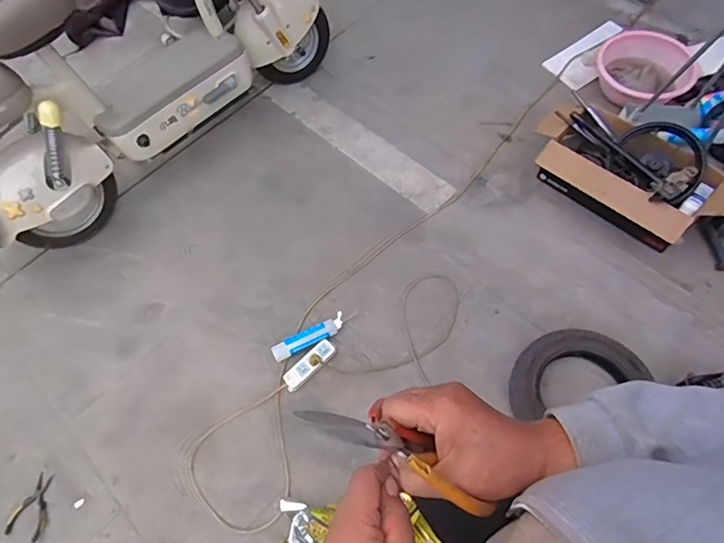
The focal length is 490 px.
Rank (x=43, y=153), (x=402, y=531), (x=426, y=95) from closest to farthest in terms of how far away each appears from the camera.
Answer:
(x=402, y=531) < (x=43, y=153) < (x=426, y=95)

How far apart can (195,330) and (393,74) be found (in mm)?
1322

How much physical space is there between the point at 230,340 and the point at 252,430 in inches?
10.77

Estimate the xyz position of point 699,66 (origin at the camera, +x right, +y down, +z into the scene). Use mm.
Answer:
(1422, -864, 2082)

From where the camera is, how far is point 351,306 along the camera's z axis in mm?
1532

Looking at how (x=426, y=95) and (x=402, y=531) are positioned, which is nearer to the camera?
(x=402, y=531)

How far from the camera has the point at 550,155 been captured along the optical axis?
5.279 feet

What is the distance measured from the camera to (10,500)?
4.216ft

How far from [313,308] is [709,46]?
1970mm

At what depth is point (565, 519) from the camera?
262 mm

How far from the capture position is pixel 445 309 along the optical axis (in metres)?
1.538

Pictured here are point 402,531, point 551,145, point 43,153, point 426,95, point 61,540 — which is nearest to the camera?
point 402,531

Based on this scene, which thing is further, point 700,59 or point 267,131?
point 700,59

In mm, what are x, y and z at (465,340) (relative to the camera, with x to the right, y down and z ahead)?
(311, 209, 1483)

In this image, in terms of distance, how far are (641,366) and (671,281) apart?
39.8 centimetres

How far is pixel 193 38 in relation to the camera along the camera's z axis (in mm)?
2101

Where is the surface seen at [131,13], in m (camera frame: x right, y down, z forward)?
(-1.056, -1.181, 2.208)

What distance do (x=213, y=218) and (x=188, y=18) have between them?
1004 mm

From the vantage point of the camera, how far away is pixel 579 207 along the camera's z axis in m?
1.711

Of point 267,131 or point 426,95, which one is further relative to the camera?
point 426,95

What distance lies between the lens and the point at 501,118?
1942mm

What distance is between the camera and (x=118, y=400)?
140.1 cm

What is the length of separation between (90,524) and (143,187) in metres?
1.026
